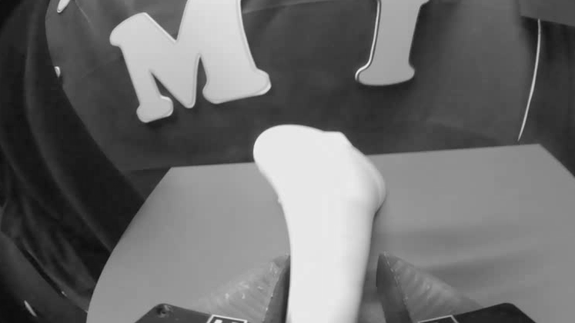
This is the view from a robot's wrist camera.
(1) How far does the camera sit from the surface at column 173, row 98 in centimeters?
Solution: Roughly 52.0 cm
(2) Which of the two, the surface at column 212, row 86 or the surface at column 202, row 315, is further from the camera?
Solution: The surface at column 212, row 86
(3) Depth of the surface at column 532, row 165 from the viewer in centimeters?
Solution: Roughly 21.5 cm
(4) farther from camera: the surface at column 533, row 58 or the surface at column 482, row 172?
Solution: The surface at column 533, row 58
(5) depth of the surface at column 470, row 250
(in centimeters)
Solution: Roughly 15.7 cm
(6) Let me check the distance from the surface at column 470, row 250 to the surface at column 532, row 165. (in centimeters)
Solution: Roughly 19.8 cm
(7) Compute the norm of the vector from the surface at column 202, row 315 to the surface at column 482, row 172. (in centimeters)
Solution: Roughly 31.1 cm
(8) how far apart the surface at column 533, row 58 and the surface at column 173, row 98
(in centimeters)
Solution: Roughly 87.7 cm
